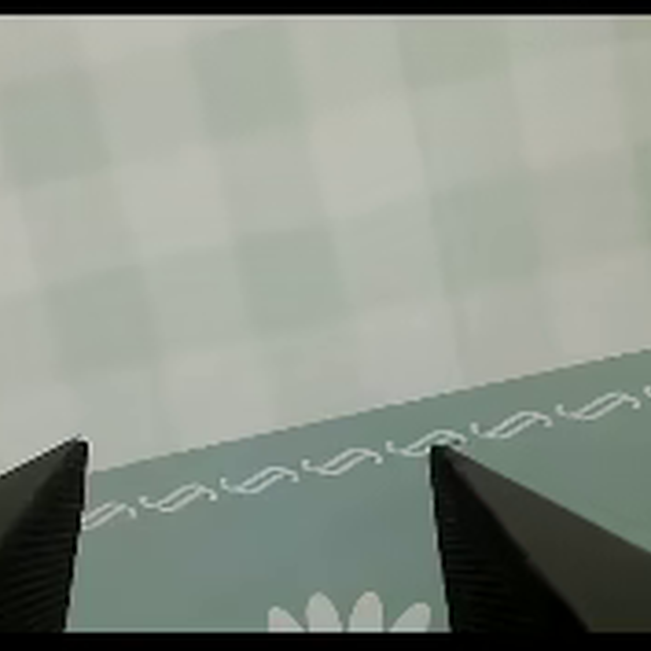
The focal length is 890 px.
distance from camera to the point at (49, 71)?
Options: 29 in | 6 in | 63 in | 13 in
13 in
Is the point at (207, 281) nearer than 30 in to the camera or not?
Options: No | Yes
Yes
Would the point at (60, 321) be more than 20 in from the camera in this shot?
Options: Yes | No
No
I need the actual distance from the point at (244, 351) to the point at (597, 362), not the on-screen one.
Options: 8 in | 6 in
6 in
The point at (244, 351) is how far from the camera?
Options: 20 in | 14 in | 7 in | 10 in
14 in
